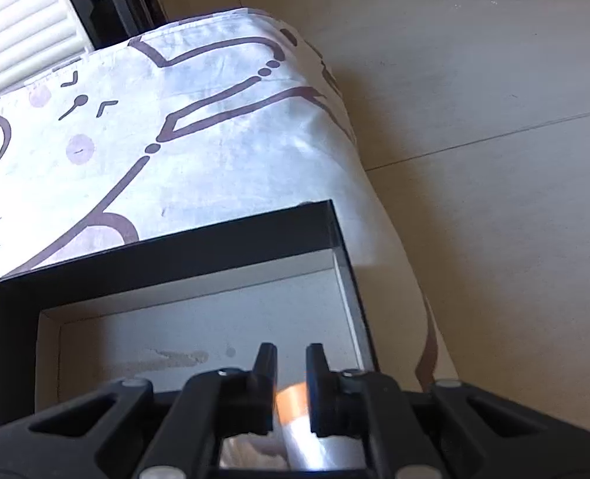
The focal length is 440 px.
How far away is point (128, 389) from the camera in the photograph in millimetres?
86

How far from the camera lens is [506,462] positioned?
0.057m

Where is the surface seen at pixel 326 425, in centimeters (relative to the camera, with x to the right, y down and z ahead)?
(0.8, 4.4, 9.7)

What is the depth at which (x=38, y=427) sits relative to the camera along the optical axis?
0.068 meters

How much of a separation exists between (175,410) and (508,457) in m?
0.061

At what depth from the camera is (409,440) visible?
0.067 metres

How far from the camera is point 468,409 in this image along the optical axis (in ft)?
0.255

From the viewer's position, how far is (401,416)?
0.076m

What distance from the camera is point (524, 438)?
6.2cm

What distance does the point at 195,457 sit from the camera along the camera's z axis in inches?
2.41

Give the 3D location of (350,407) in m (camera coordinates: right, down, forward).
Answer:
(0.013, 0.039, 0.096)

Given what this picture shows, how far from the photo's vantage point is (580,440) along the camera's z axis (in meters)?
0.059

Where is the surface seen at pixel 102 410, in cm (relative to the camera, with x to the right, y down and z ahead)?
(-4.0, 3.5, 8.0)

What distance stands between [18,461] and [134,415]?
0.027 metres
